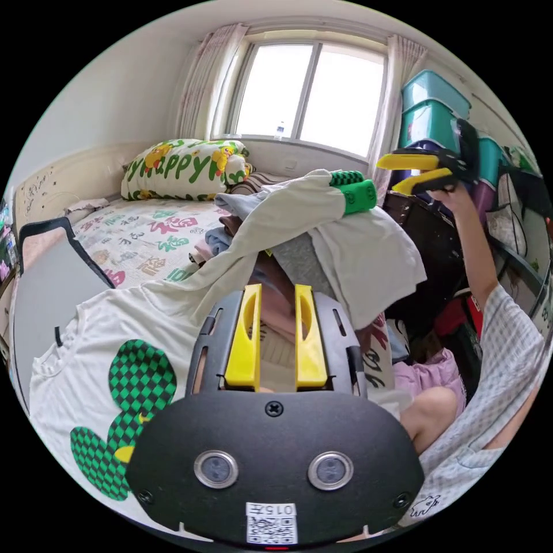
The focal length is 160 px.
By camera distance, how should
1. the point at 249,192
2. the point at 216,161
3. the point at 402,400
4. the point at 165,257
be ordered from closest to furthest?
the point at 402,400
the point at 165,257
the point at 216,161
the point at 249,192

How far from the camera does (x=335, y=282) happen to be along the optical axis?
0.802ft

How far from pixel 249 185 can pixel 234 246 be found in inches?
36.96

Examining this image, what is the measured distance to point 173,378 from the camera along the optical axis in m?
0.160

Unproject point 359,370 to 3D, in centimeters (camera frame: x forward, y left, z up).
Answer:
(6.3, -3.7, -4.0)

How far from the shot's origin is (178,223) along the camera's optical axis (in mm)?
555

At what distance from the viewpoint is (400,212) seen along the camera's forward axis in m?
0.621

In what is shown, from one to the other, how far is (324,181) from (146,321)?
14.62 inches

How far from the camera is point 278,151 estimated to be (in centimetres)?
104.5

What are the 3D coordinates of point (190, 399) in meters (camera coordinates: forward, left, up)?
(0.046, 0.033, -0.043)

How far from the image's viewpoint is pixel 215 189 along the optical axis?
0.856m

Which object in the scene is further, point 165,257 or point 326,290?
point 165,257

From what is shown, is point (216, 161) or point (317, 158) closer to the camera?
point (216, 161)

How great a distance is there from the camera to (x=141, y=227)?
0.494m

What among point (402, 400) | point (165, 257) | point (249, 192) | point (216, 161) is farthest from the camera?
point (249, 192)

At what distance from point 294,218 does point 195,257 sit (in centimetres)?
24.1

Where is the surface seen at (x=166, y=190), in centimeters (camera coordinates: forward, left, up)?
(82.3, 75.1, 61.7)

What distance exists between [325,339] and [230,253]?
0.207 meters

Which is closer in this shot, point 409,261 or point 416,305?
point 409,261

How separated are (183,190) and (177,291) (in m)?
0.916

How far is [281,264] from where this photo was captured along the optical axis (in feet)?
0.818

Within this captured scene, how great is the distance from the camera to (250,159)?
1105mm

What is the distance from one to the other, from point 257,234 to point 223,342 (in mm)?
194
